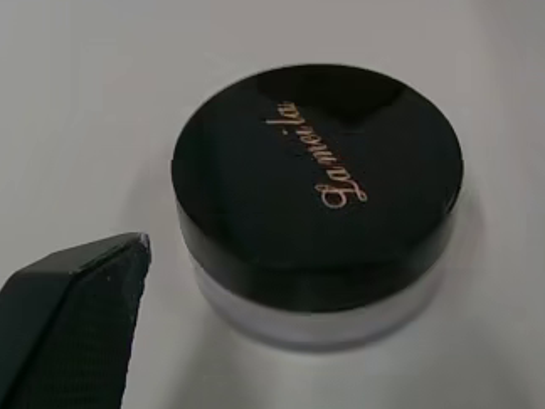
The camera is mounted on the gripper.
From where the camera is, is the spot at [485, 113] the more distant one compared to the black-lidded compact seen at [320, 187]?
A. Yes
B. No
A
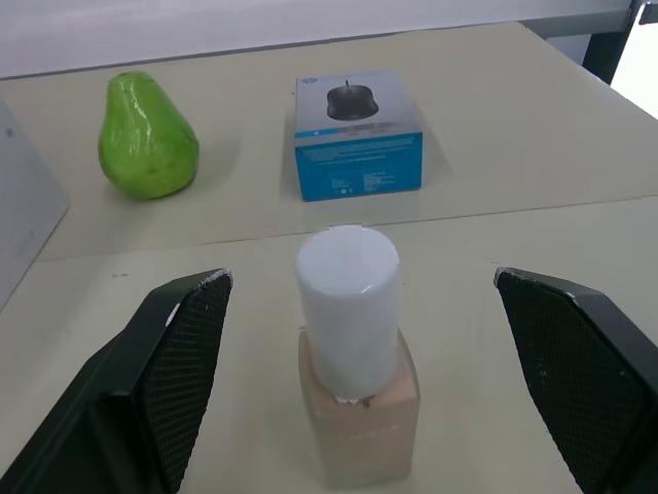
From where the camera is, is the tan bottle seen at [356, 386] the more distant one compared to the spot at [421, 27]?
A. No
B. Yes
A
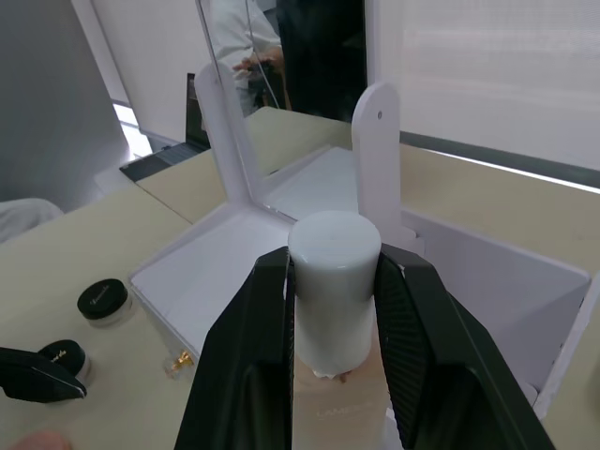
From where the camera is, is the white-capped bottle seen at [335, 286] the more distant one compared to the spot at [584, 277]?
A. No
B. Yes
A
